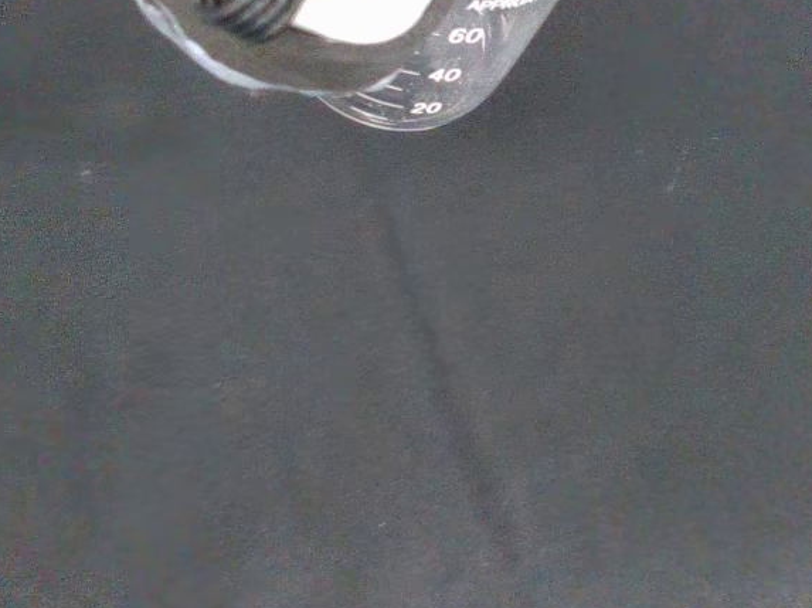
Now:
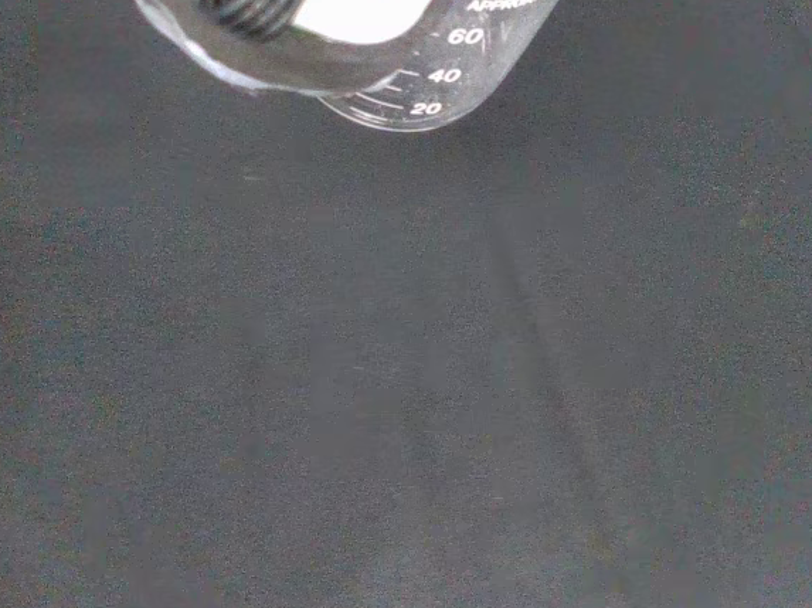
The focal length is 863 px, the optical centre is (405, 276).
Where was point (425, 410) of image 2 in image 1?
[299, 428]
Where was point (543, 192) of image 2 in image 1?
[444, 172]
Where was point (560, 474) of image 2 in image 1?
[456, 492]
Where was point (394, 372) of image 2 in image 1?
[263, 386]
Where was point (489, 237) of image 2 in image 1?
[380, 227]
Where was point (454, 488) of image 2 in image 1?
[330, 516]
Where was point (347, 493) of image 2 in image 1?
[202, 530]
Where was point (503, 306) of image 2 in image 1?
[394, 304]
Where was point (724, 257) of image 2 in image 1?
[653, 235]
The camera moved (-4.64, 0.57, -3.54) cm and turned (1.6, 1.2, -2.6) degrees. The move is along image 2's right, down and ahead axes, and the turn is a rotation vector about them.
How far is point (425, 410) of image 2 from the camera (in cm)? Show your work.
Same point in image 1: (299, 428)
Lens distortion: small
With the camera's turn undone = (299, 428) rotated by (-1.6, -1.2, 2.6) degrees = (273, 448)
Disparity in x = 273 - 425 = -152 px
Pixels from centre = 273 - 405 = -132 px
Depth = (focal length * move right - pixels from centre * move ahead) / disparity = (863 * (-4.64) - (-132) * (-3.54)) / (-152) = (-4004.32 - 467.28) / (-152) = -4471.6 / (-152) = 29.4 cm
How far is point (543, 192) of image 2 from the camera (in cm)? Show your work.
Same point in image 1: (444, 172)
Lens distortion: small
With the camera's turn undone = (444, 172) rotated by (-1.6, -1.2, 2.6) degrees = (430, 198)
Disparity in x = 430 - 543 = -113 px
Pixels from centre = 430 - 405 = 25 px
Depth = (focal length * move right - pixels from centre * move ahead) / disparity = (863 * (-4.64) - 25 * (-3.54)) / (-113) = (-4004.32 - (-88.5)) / (-113) = -3915.82 / (-113) = 34.7 cm
